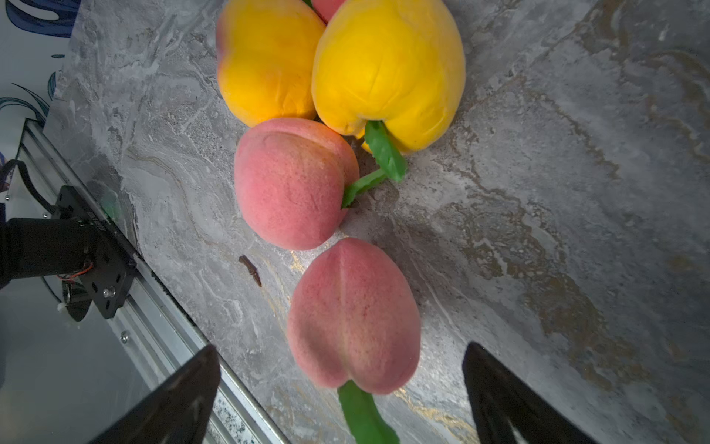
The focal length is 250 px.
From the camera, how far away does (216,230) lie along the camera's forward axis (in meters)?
0.243

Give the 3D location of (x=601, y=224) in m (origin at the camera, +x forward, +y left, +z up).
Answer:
(0.132, -0.137, -0.004)

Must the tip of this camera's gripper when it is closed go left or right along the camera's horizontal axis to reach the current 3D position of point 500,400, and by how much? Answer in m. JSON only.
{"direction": "right", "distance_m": 0.047}

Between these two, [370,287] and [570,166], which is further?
[570,166]

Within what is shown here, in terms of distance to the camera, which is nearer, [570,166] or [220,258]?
[570,166]

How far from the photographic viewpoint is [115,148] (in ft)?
1.056

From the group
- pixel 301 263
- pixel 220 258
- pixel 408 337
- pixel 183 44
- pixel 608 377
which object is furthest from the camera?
pixel 183 44

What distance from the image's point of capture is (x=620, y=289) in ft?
0.419

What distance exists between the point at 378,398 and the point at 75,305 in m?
0.396

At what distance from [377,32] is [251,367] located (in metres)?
0.246

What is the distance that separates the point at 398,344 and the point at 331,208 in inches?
2.70

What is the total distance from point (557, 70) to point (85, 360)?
1.769 ft

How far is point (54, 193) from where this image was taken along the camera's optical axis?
0.375m

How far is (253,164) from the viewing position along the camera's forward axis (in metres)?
0.132

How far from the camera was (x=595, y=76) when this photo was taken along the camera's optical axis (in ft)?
0.445

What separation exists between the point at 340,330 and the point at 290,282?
4.45 inches

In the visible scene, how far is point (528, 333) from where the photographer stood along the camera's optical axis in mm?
142

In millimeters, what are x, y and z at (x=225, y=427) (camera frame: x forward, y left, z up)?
(225, 108, -178)

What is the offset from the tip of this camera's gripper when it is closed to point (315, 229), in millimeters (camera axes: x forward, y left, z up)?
(40, 16, 44)

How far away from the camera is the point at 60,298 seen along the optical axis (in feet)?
1.100

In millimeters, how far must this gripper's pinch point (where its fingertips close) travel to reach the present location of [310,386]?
126

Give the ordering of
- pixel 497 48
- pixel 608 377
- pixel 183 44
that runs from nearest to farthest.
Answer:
pixel 608 377
pixel 497 48
pixel 183 44

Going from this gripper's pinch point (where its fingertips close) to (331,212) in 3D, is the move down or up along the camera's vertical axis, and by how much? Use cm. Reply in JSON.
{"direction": "up", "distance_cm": 5.3}

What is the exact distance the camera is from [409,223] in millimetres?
171

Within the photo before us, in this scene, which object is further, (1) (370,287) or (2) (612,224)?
(2) (612,224)

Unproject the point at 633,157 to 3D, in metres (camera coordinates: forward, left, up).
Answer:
(0.128, -0.150, 0.028)

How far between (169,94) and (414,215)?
0.989ft
